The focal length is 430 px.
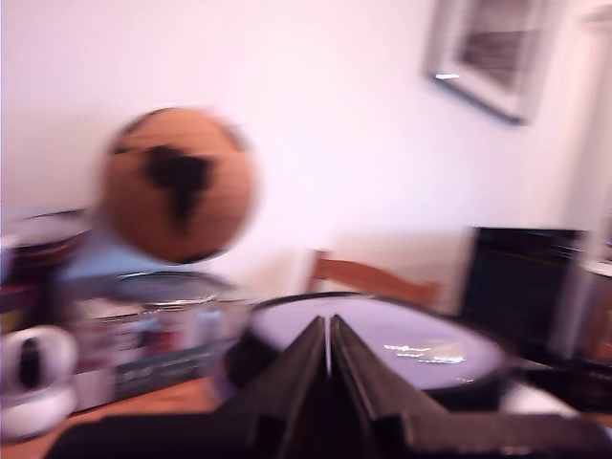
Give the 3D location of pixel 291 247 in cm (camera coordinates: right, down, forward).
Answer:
(-4.4, 4.7, 103.4)

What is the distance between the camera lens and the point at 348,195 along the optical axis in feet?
3.73

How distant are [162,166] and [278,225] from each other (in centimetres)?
45.3

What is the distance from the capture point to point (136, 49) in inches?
27.12

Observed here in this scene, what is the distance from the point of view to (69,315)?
51.4 cm

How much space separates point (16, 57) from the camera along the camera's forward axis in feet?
1.92

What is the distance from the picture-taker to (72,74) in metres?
0.63

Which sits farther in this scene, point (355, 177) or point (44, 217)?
point (355, 177)

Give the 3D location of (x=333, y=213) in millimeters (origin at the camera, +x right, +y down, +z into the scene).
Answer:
(61, -35, 1112)

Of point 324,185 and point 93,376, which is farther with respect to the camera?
point 324,185

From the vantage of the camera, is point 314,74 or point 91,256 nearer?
point 91,256

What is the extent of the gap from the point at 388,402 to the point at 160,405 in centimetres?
52.1

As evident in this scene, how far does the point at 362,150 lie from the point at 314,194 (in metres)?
0.20

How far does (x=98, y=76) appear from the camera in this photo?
2.157ft

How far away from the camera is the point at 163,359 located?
56.2 cm

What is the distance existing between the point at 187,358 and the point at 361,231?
0.72 meters

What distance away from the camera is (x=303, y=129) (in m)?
0.98
